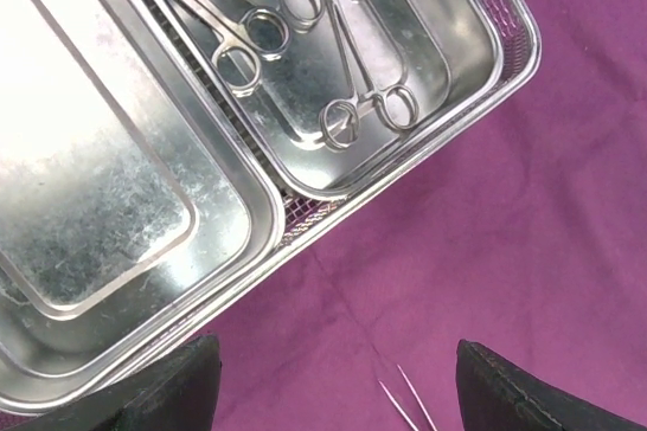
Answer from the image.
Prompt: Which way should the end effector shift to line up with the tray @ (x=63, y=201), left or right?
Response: left

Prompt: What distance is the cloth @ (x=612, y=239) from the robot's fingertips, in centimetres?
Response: 32.7 centimeters

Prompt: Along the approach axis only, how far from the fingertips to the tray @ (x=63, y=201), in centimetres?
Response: 12.0 centimeters

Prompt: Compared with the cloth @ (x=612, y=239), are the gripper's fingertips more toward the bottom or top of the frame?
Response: bottom

